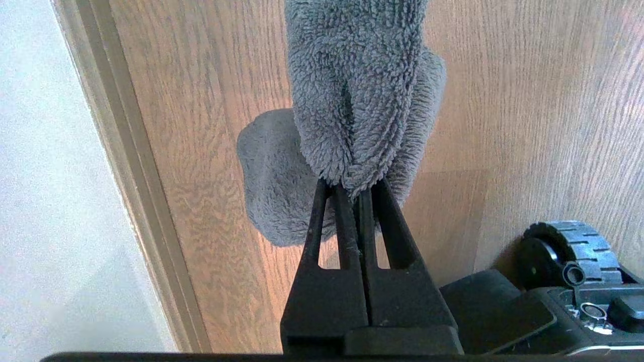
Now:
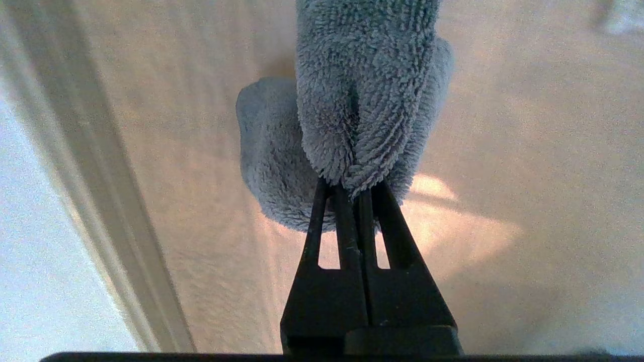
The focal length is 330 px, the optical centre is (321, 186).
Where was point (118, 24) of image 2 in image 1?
out of view
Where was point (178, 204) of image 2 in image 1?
[182, 140]
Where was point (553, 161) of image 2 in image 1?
[447, 59]
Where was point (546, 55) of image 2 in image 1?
out of view
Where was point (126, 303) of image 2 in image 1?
[144, 226]
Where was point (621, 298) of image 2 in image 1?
[538, 177]
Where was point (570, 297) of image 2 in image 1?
[502, 184]
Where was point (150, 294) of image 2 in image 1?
[162, 227]
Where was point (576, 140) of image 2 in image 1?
[457, 40]
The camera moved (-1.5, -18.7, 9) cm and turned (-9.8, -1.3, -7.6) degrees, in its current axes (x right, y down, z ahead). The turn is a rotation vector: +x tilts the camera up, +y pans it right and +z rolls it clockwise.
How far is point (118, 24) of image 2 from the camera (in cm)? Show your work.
In image 1: out of view, so can't triangulate
Depth by eye: about 25.4 cm
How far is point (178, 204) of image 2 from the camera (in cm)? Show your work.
In image 1: (182, 140)
Lens distortion: small
Corrected for the turn = (182, 140) rotated by (9.8, 1.3, 7.6) degrees = (196, 63)
Shift in y = 63 - 204 = -141 px
Pixels from centre = 63 - 186 = -123 px
Depth = (focal length * move down - pixels from centre * move ahead) / shift = (330 * (-18.7) - (-123) * 9) / (-141) = (-6171 - (-1107)) / (-141) = -5064 / (-141) = 35.9 cm
